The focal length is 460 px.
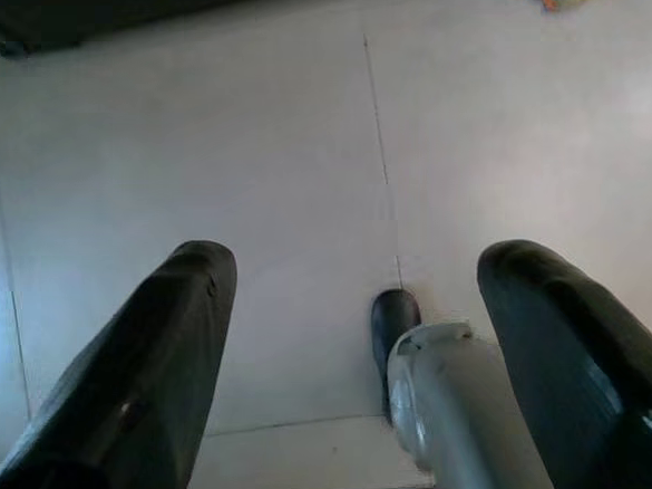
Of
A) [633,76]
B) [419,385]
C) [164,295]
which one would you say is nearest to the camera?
[164,295]

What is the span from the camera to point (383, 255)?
638mm

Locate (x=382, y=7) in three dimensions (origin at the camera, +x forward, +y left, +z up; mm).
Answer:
(632, -80, 334)

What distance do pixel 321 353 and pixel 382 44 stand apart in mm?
443

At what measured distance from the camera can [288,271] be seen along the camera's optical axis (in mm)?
644

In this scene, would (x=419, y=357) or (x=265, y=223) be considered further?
(x=265, y=223)

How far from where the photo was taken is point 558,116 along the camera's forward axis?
61.1cm

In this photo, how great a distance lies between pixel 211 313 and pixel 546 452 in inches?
2.53

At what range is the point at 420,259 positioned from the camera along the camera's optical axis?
635mm

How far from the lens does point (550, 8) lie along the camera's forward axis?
2.006ft

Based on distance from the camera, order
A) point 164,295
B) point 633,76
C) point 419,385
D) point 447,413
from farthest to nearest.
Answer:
point 633,76, point 419,385, point 447,413, point 164,295

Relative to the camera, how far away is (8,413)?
2.233 ft

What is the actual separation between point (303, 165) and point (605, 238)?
0.426m

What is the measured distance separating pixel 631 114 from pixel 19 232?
88.7 centimetres

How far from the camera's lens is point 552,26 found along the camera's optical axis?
0.611 m

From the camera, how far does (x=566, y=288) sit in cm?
7.3

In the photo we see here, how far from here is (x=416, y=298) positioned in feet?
2.097

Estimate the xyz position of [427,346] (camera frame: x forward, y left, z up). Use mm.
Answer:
(335, -75, -75)

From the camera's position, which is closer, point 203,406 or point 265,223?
point 203,406

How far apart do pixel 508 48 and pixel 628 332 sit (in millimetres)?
653

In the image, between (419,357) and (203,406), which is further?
(419,357)

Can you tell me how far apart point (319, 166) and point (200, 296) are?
57.3 cm

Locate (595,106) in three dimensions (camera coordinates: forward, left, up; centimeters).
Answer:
(60.7, -36.6, 18.7)
